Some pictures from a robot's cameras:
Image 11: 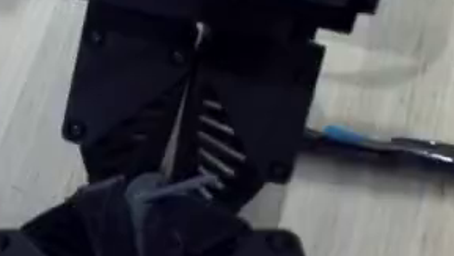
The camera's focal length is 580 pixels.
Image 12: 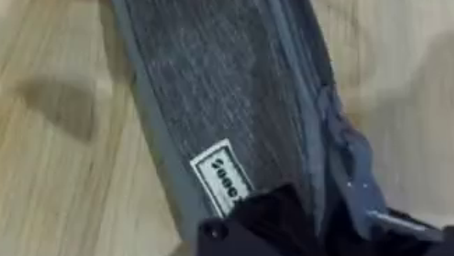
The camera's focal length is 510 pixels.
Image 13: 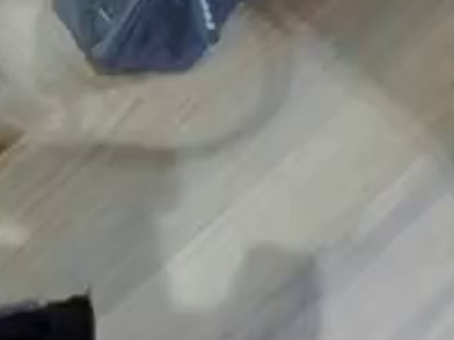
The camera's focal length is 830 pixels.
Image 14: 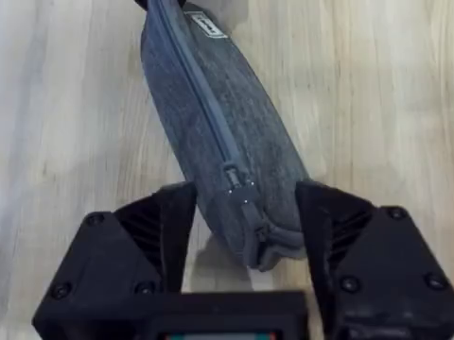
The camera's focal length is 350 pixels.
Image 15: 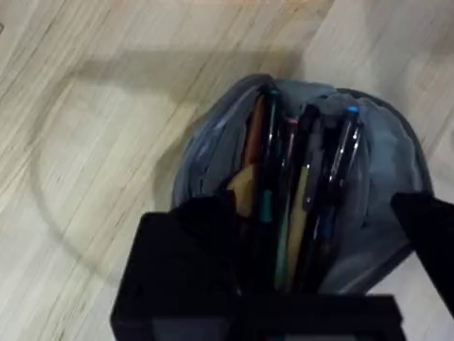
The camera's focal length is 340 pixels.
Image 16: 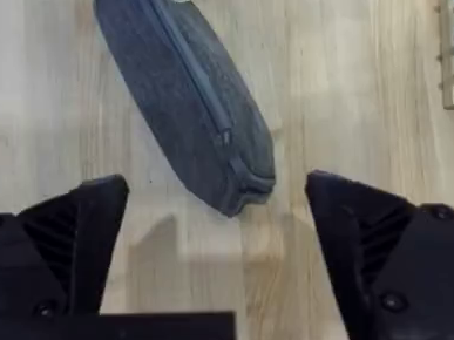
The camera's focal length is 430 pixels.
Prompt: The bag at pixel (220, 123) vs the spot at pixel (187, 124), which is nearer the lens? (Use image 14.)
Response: The bag at pixel (220, 123).

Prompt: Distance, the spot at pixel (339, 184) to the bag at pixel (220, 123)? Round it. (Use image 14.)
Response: 12 centimetres.

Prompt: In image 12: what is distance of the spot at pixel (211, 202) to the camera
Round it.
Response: 23 centimetres.

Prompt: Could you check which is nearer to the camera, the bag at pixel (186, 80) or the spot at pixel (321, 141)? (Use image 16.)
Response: The bag at pixel (186, 80).

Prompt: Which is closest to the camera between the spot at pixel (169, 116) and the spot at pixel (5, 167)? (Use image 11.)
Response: The spot at pixel (169, 116).

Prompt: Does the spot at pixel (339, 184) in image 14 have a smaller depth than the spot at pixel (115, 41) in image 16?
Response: Yes.

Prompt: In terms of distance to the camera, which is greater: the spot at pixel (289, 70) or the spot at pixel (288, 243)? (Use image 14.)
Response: The spot at pixel (289, 70).

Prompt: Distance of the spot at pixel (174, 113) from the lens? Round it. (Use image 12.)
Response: 24 centimetres.

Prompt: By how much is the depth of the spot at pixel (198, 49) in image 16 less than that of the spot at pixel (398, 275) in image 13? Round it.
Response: 14 centimetres.

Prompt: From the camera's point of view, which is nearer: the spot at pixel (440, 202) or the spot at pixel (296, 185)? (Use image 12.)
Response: The spot at pixel (296, 185).

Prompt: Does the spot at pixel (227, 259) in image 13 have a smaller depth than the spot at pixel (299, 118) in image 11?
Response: No.

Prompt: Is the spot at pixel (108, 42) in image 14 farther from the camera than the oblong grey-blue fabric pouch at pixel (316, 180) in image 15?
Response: Yes.

